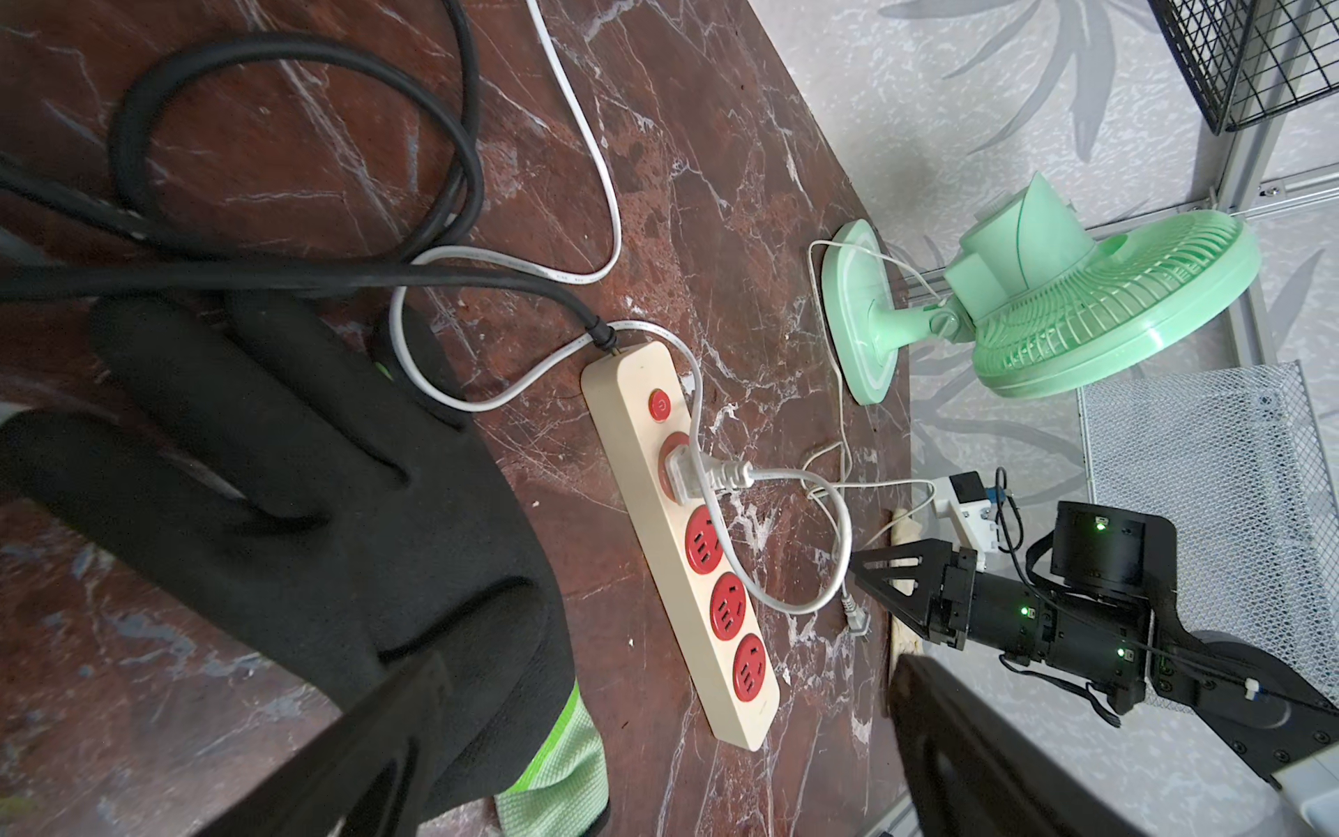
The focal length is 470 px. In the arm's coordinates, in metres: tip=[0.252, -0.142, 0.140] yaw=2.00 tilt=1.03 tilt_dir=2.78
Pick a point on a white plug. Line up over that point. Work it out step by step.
White plug: at (689, 470)
Going straight down, the gripper lands at: (417, 605)
Gap right in the picture ≈ 0.114 m
Gap up in the picture ≈ 0.049 m
Picture right, in the arm's axes = (cos(yaw), sin(yaw)) = (cos(2.00), sin(2.00)) = (-0.416, 0.909)
Picture up, in the arm's axes = (-sin(yaw), cos(yaw)) = (-0.909, -0.416)
Move = gap right × picture right + gap up × picture up = 0.114 × (-0.416, 0.909) + 0.049 × (-0.909, -0.416) = (-0.092, 0.083) m
New position = tip + move = (0.252, -0.142) + (-0.092, 0.083) = (0.160, -0.059) m
Length of the move = √((-0.092)² + 0.083²) = 0.124 m
Lined up to begin with (within 0.02 m)? 0.124 ≥ 0.02, so no
